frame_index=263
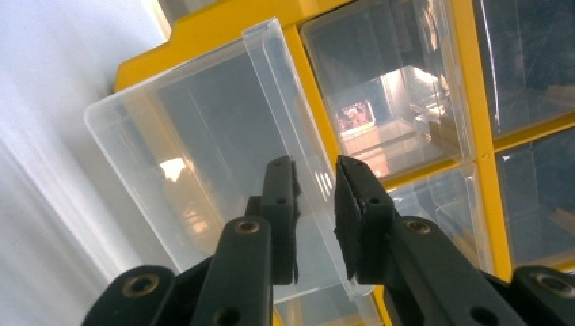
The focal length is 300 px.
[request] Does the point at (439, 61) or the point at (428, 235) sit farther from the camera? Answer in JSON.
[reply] {"estimate": "point at (439, 61)"}
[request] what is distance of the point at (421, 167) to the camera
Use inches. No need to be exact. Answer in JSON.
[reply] {"estimate_in": 8}
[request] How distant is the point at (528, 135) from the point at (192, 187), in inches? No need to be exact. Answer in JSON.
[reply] {"estimate_in": 8}
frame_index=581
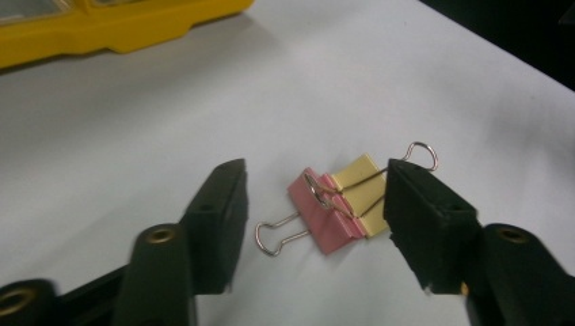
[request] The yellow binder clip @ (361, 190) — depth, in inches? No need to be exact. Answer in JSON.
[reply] {"estimate_in": 7}
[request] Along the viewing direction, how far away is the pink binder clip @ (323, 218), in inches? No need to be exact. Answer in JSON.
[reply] {"estimate_in": 6}
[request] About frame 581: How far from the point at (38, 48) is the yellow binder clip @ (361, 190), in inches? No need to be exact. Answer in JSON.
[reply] {"estimate_in": 8}
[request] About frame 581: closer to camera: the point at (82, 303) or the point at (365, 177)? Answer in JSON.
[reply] {"estimate": "point at (82, 303)"}
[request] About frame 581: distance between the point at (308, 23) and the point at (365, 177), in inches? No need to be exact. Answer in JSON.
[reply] {"estimate_in": 7}
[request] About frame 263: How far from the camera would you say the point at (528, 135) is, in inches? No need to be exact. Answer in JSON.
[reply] {"estimate_in": 8}
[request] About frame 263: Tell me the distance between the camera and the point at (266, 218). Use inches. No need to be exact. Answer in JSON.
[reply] {"estimate_in": 3}
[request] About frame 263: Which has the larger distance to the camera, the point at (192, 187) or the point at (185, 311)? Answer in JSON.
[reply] {"estimate": "point at (192, 187)"}
